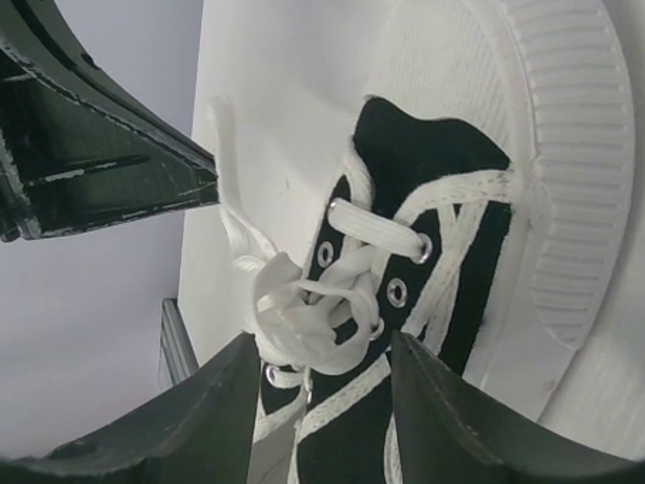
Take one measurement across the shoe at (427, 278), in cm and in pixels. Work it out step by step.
True size ≈ 10.2 cm
Endpoints: (252, 285), (611, 272)
Size in pixels = √((611 − 252)² + (285 − 272)²) = 359 px
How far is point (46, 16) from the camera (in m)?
0.222
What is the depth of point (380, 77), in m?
0.177
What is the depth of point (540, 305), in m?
0.141
